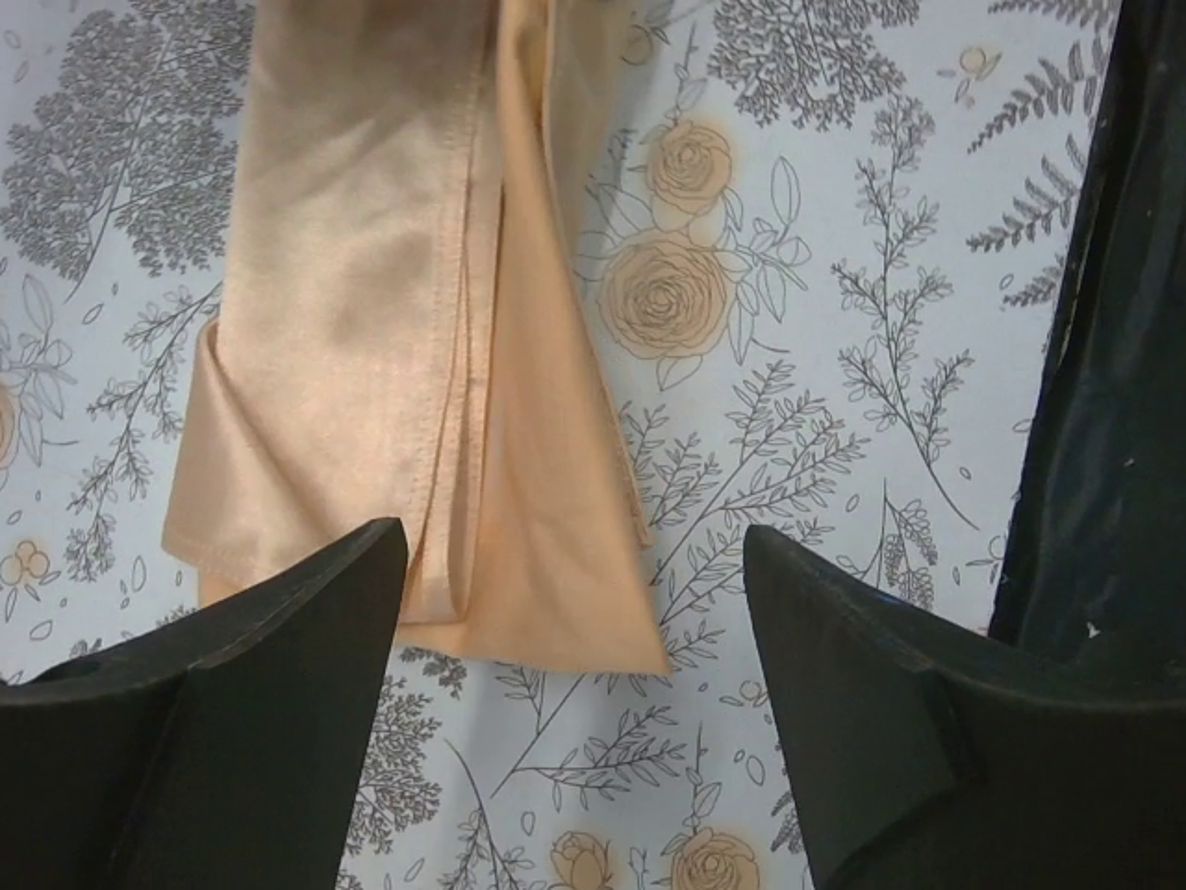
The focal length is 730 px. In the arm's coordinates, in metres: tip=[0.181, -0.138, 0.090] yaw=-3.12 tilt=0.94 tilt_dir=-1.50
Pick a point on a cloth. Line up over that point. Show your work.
Cloth: pixel (397, 366)
Going straight down, the gripper lands at: (583, 531)
Offset right in the image ≈ -0.059 m
Offset up in the image ≈ 0.048 m
Image right, in the arm's axes = (cos(yaw), sin(yaw)) = (cos(-3.12), sin(-3.12)) = (-1.000, -0.022)
Image up, in the arm's axes = (-sin(yaw), cos(yaw)) = (0.022, -1.000)
Move = offset right × image right + offset up × image up = -0.059 × (-1.000, -0.022) + 0.048 × (0.022, -1.000) = (0.060, -0.047) m
Goal = tip + move = (0.181, -0.138) + (0.060, -0.047) = (0.241, -0.185) m
Distance to move = √(0.060² + (-0.047)²) = 0.076 m
Lined up already (within 0.02 m)? 0.076 ≥ 0.02, so no
